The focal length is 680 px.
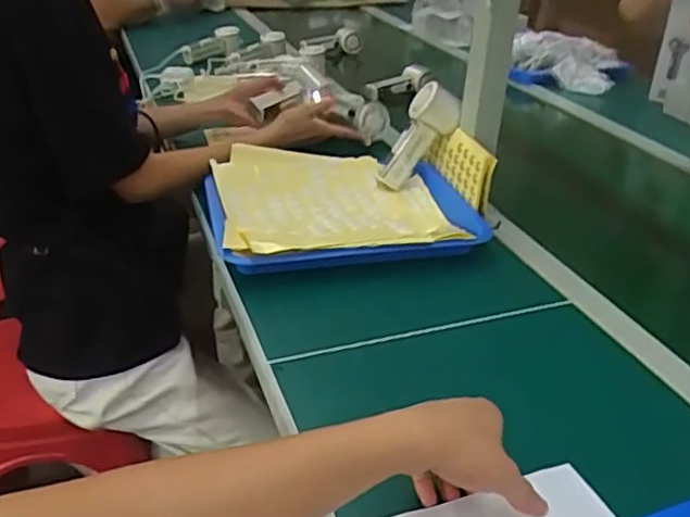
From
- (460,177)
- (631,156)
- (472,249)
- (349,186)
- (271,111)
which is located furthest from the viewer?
(631,156)

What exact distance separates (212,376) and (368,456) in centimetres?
64.1

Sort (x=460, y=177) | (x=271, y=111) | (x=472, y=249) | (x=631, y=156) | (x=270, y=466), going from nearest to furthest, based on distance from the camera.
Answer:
(x=270, y=466)
(x=472, y=249)
(x=460, y=177)
(x=271, y=111)
(x=631, y=156)

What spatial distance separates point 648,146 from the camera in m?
1.156

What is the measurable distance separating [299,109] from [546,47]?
70.9 centimetres

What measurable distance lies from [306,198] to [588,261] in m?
0.962

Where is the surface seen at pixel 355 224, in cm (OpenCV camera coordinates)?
(1.4, -4.5, 88.7)

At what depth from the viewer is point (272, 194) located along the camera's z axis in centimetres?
92.4

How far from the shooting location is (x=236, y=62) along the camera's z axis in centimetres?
149.9

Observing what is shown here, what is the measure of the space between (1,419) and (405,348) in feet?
2.095

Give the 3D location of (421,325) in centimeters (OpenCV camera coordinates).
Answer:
(8.0, 7.0, 71.6)

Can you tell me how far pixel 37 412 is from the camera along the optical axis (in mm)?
977

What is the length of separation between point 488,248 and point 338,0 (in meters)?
1.664

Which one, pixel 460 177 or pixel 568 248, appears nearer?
pixel 460 177

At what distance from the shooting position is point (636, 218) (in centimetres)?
165.4

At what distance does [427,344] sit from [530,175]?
116.7cm

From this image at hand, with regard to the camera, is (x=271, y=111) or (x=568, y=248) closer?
(x=271, y=111)

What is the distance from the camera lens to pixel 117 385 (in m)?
0.940

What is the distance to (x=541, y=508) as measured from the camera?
0.474 metres

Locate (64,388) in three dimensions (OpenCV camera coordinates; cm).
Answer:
(-38.9, 18.0, 94.3)

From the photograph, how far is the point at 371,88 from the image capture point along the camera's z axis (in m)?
1.340

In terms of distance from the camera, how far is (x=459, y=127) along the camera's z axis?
92.5 centimetres

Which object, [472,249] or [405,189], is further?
[405,189]
